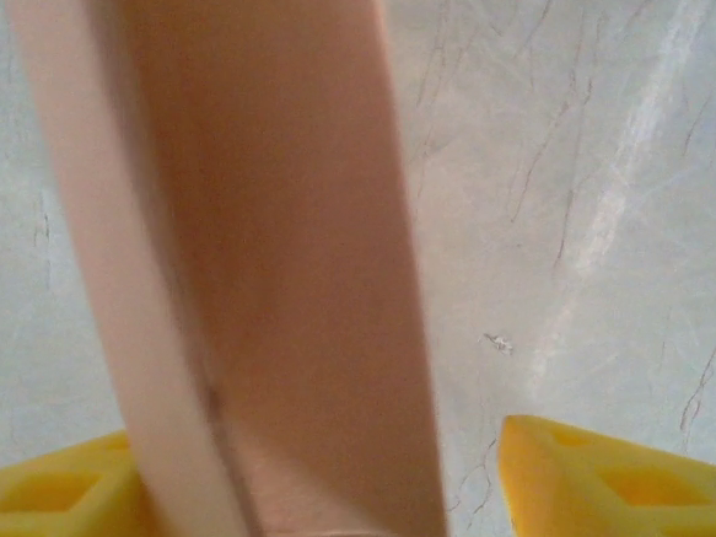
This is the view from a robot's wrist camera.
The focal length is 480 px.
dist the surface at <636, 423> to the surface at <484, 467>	5.7 cm.
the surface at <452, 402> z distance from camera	17.9 cm.
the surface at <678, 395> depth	17.4 cm.
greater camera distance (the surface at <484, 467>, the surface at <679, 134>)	The surface at <484, 467>.
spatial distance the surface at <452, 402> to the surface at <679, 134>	11.5 cm.
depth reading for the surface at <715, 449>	17.9 cm.
